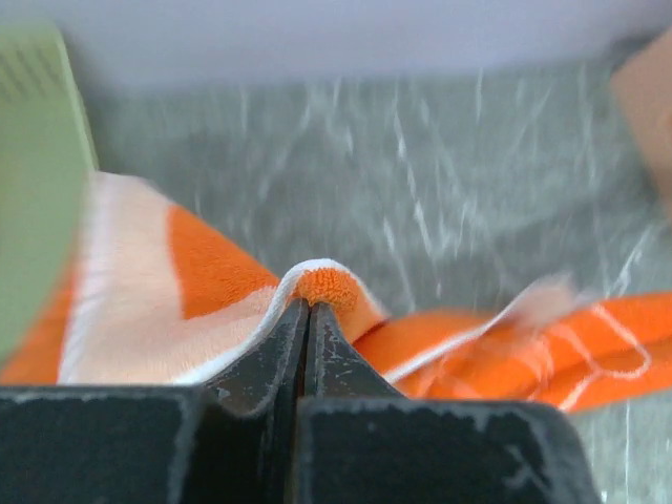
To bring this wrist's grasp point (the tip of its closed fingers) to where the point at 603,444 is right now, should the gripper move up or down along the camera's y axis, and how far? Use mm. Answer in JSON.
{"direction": "down", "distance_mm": 177}

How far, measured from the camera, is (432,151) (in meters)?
0.50

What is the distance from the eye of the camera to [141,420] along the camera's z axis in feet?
0.11

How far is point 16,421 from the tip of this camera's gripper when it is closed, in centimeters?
11.8

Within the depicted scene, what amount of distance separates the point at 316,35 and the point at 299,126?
0.09 meters

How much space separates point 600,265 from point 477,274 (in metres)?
0.15

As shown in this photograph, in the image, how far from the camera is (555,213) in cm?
51.6

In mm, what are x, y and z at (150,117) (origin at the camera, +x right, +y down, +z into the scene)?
(-184, -134, 446)

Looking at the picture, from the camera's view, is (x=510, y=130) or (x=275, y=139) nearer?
(x=275, y=139)

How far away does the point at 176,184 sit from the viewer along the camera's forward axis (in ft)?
1.42

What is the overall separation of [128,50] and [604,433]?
59.3 centimetres

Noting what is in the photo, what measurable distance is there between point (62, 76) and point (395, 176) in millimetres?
324

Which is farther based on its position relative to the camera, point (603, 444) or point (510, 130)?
point (510, 130)

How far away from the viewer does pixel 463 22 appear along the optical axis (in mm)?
470

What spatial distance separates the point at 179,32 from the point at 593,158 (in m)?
0.48

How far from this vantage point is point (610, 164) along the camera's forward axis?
1.810ft

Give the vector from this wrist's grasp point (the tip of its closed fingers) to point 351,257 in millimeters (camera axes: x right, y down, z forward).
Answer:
(23, -13, 303)

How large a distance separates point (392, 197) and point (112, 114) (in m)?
0.29

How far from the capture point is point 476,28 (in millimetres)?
484

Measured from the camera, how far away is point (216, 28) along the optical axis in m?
0.41

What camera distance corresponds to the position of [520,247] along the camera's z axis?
0.49 meters

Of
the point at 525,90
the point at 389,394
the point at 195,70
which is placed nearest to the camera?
the point at 389,394

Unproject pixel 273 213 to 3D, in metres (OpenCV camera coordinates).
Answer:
(-0.062, -0.038, 0.447)

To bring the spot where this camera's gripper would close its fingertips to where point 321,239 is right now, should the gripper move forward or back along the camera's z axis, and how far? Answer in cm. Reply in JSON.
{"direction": "forward", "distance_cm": 30.1}

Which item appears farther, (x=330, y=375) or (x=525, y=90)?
(x=525, y=90)

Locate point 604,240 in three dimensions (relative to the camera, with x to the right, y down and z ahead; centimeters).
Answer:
(30.9, -1.3, 52.1)

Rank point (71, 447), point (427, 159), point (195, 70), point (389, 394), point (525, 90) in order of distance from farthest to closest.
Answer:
point (525, 90) → point (427, 159) → point (195, 70) → point (389, 394) → point (71, 447)
